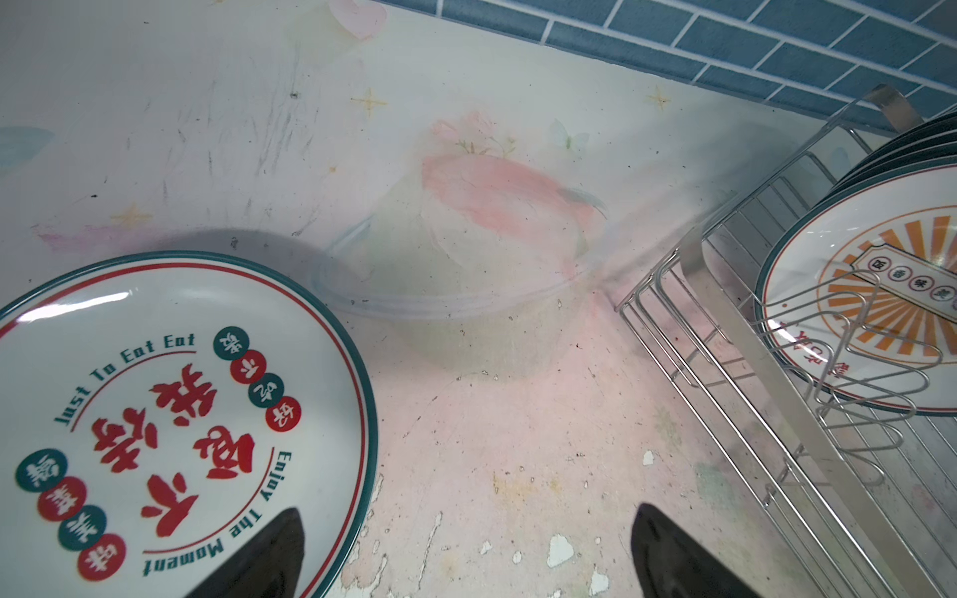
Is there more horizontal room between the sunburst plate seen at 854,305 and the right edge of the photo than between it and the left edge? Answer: No.
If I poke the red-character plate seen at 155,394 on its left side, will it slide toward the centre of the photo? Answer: Yes.
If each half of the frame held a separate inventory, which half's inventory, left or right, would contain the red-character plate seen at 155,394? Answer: Left.
